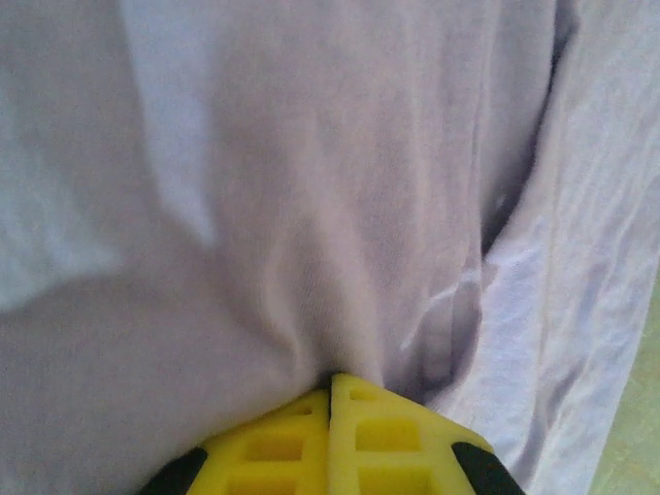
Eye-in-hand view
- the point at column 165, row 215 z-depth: 2.7 inches
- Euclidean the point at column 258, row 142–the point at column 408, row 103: 1.5 inches
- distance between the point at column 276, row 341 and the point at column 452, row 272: 2.0 inches
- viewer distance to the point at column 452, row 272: 4.3 inches
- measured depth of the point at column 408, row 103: 3.6 inches
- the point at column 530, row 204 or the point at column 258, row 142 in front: the point at column 258, row 142
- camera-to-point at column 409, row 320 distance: 4.1 inches
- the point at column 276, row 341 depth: 3.3 inches
